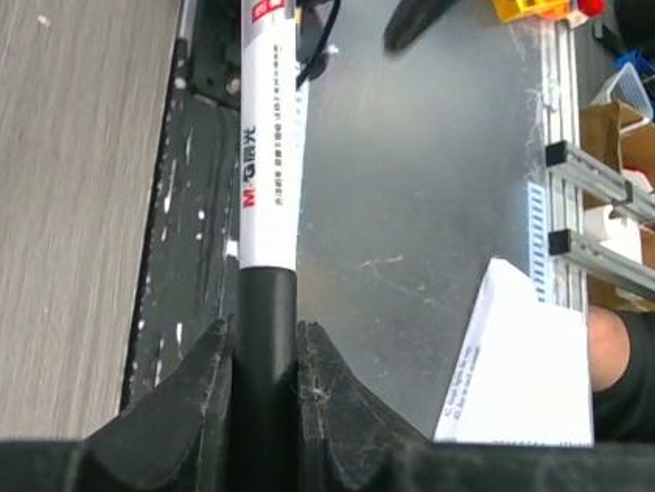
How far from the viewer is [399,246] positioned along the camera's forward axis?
63.7 cm

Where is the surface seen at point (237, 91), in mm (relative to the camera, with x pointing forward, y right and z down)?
(524, -71, -121)

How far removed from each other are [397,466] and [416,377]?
0.59 metres

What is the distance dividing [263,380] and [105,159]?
37.5 cm

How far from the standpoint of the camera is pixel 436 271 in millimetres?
668

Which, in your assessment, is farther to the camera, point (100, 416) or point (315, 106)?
point (315, 106)

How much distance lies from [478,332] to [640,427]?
0.48m

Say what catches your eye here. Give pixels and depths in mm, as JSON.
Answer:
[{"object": "white marker", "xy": [269, 109], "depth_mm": 121}]

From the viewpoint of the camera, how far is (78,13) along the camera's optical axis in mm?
455

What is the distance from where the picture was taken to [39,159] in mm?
418

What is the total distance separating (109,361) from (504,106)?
57.6 centimetres

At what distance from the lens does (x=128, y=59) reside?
1.562 ft

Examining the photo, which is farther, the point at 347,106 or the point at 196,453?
the point at 347,106

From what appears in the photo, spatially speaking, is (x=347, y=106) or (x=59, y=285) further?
(x=347, y=106)

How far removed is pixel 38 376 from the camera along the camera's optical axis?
1.286 ft

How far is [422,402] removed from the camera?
0.62m

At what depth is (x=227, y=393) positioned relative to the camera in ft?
0.36

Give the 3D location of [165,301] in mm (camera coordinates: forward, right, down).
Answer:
(461, -113, 38)
